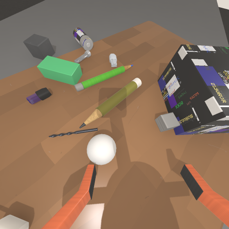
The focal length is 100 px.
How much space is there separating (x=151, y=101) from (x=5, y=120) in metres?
0.238

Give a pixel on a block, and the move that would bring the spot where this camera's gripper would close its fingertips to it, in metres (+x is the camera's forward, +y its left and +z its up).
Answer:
(166, 122), offset (0.036, -0.050, 0.048)

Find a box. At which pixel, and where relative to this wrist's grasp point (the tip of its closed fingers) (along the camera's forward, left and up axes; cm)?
[198,89], offset (1.2, -7.5, 9.0)

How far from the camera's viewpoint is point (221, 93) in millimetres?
104

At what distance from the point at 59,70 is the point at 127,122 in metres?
0.144

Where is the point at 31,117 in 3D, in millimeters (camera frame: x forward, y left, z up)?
(150, 129, -5)

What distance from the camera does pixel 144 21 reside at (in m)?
0.325

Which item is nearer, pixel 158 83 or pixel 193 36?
pixel 158 83

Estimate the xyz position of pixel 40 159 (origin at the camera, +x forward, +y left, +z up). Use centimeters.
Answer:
(12.7, 9.7, -5.9)

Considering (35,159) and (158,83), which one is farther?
(158,83)

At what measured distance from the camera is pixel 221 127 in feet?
0.426

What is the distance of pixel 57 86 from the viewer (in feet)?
0.590

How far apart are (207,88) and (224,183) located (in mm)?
135

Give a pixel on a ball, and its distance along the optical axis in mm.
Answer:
(101, 149), 104 mm

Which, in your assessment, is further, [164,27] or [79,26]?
[164,27]

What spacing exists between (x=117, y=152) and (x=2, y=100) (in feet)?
0.664

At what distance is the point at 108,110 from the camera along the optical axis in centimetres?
15.4

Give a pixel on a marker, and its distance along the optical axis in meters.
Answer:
(113, 101), 0.155 meters

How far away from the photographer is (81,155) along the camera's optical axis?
0.435ft

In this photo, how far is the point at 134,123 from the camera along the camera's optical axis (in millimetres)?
160

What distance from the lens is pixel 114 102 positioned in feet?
0.512

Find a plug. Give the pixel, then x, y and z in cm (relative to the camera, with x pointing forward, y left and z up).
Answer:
(38, 95), at (15.4, 12.0, 3.0)
